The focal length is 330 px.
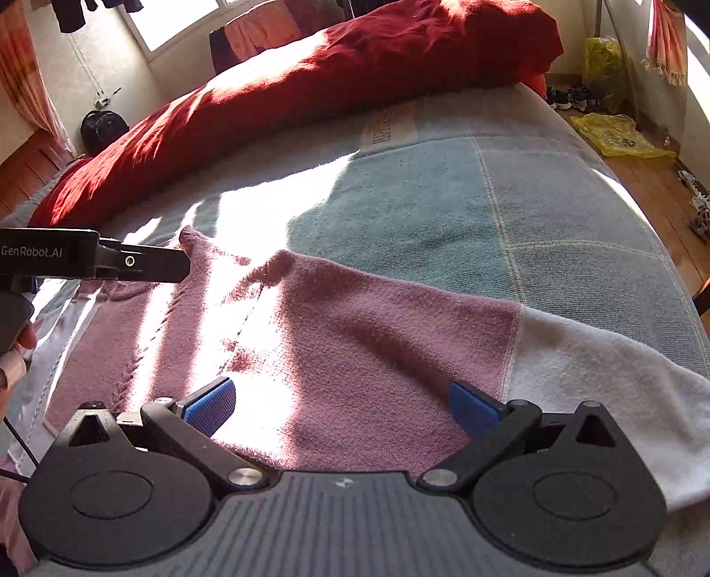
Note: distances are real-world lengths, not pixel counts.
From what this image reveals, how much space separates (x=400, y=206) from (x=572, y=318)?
0.570ft

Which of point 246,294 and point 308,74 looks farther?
point 308,74

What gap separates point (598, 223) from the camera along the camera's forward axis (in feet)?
0.676

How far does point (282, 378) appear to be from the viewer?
8.01 inches

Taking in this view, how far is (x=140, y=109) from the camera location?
1804mm

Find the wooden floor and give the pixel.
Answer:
(657, 186)

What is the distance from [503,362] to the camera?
15.8 centimetres

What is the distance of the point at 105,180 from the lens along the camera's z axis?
64.4 cm

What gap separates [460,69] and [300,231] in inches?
14.77

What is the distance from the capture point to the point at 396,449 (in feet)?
0.497

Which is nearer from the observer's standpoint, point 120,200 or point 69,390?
point 69,390

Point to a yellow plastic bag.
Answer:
(617, 135)

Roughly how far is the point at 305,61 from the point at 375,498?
60.6cm

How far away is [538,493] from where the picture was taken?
46 millimetres

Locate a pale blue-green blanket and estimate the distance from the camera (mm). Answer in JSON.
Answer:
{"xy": [443, 208], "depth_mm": 258}

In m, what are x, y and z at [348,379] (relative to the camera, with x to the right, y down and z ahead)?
(0.003, 0.042, 0.187)

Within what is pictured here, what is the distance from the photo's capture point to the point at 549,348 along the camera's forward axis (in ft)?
0.508

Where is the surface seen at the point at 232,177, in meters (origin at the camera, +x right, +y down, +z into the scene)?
(-0.173, -0.201, 0.472)

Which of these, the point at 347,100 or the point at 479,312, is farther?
the point at 347,100

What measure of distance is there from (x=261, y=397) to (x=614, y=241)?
28.6cm
